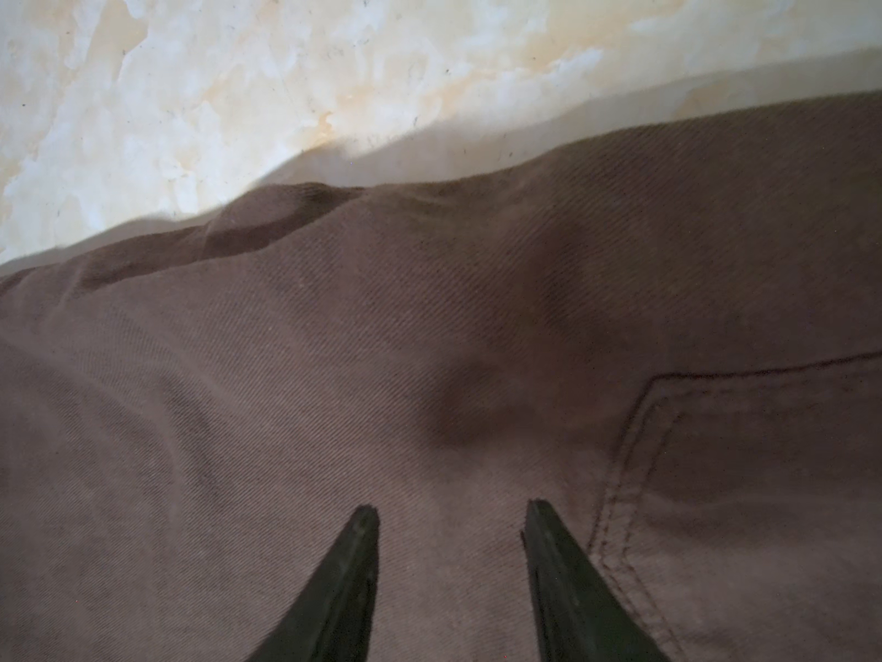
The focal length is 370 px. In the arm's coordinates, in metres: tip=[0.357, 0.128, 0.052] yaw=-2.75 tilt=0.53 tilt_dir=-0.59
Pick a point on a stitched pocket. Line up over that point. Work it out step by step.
Stitched pocket: at (785, 459)
Going straight down, the gripper lands at: (476, 487)
Error right in the picture ≈ 0.084 m
Error up in the picture ≈ 0.019 m
Picture right, in the arm's axes = (cos(yaw), sin(yaw)) = (cos(-2.75), sin(-2.75)) = (-0.924, -0.382)
Picture up, in the arm's axes = (-sin(yaw), cos(yaw)) = (0.382, -0.924)
Move = error right * picture right + error up * picture up = 0.084 * (-0.924, -0.382) + 0.019 * (0.382, -0.924) = (-0.070, -0.050) m
Target = tip + move = (0.357, 0.128) + (-0.070, -0.050) = (0.287, 0.078) m
Length of the move = sqrt((-0.070)^2 + (-0.050)^2) = 0.086 m
Lined up before moving (within 0.02 m)? 0.086 >= 0.02, so no
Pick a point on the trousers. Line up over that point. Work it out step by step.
Trousers: at (488, 315)
Going straight down, the gripper lands at: (476, 487)
Error right in the picture ≈ 0.007 m
Error up in the picture ≈ 0.054 m
Picture right, in the arm's axes = (cos(yaw), sin(yaw)) = (cos(-2.75), sin(-2.75)) = (-0.924, -0.382)
Picture up, in the arm's axes = (-sin(yaw), cos(yaw)) = (0.382, -0.924)
Move = error right * picture right + error up * picture up = 0.007 * (-0.924, -0.382) + 0.054 * (0.382, -0.924) = (0.014, -0.053) m
Target = tip + move = (0.357, 0.128) + (0.014, -0.053) = (0.371, 0.075) m
Length of the move = sqrt(0.014^2 + (-0.053)^2) = 0.055 m
Lined up before moving (within 0.02 m)? 0.055 >= 0.02, so no
